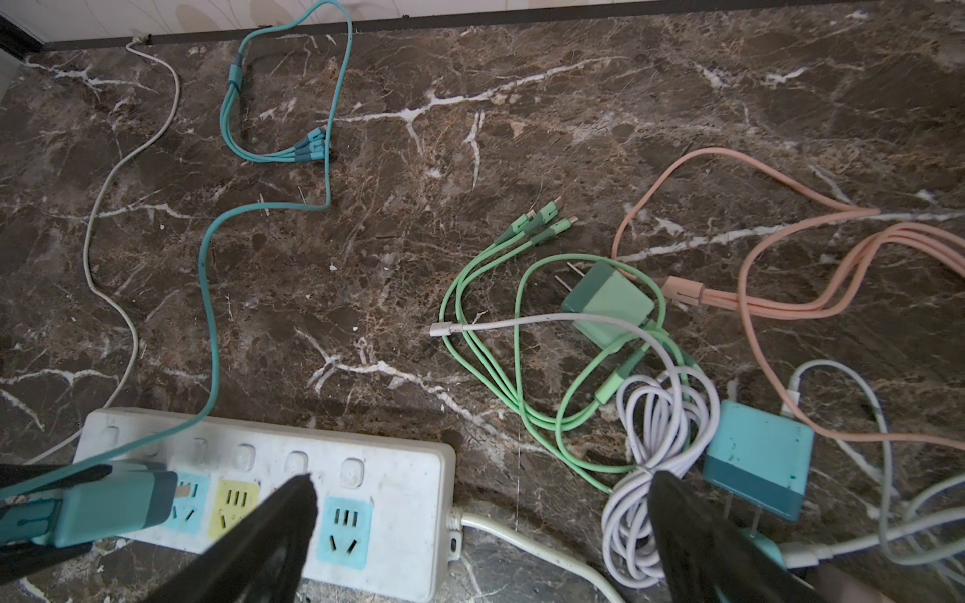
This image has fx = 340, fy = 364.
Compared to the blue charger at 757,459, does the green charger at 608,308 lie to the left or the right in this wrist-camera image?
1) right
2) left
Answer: 2
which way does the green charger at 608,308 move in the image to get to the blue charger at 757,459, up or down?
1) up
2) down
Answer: 2
